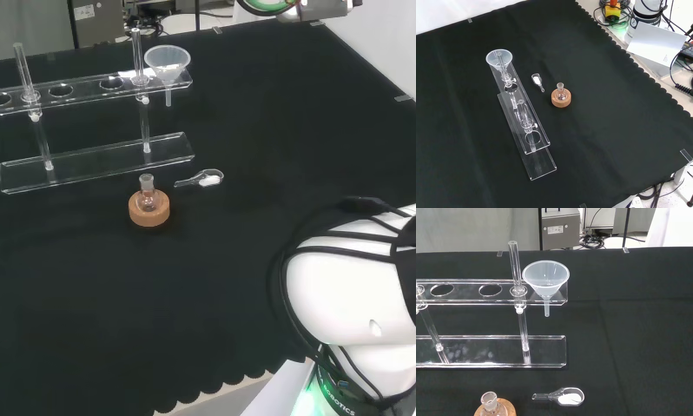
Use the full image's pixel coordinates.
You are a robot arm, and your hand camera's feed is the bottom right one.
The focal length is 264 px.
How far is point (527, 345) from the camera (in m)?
0.636
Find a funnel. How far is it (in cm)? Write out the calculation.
Position in the image: (546, 281)
Opposite edges: (535, 292), (569, 272)
Span in the image = √((569 - 535)² + (292 - 272)²) = 39 px
Physical span ≈ 7.6 cm
Depth = focal length × physical span / span in the image = 264 × 7.6 / 39 = 51.4 cm
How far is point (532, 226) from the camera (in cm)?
160.5
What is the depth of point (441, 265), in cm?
95.7
